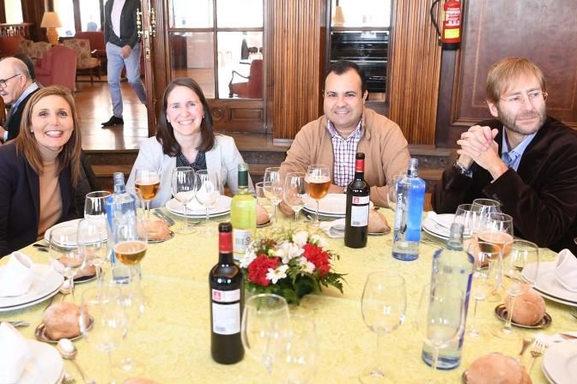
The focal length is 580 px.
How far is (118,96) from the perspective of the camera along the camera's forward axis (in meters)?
6.95

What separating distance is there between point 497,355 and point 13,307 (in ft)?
3.69

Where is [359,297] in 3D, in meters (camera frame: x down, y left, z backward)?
(0.28, -0.19, -1.55)

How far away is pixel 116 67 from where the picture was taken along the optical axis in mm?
6815

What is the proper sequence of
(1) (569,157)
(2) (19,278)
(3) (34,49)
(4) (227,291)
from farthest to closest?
1. (3) (34,49)
2. (1) (569,157)
3. (2) (19,278)
4. (4) (227,291)

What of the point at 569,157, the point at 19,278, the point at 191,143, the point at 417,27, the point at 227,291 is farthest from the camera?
the point at 417,27

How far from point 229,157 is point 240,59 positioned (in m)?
2.75

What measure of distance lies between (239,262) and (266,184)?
605mm

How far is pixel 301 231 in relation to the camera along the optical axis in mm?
1536

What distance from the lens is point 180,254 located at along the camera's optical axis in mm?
1844

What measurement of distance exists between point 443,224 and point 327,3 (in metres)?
3.52

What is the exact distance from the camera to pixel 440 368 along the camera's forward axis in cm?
122

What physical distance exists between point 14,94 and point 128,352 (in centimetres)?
329

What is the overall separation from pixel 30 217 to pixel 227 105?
3.29 meters

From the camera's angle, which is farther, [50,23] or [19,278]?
[50,23]

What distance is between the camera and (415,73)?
4920mm

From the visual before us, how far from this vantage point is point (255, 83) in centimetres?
545

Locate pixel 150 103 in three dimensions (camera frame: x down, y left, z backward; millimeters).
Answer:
(-820, 1275, -5348)

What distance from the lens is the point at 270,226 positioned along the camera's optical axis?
209 centimetres

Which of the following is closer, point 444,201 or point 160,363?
point 160,363

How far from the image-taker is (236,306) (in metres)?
1.15

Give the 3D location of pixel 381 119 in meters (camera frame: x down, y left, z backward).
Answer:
(-0.37, -0.47, -3.03)

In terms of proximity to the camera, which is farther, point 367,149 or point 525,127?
point 367,149
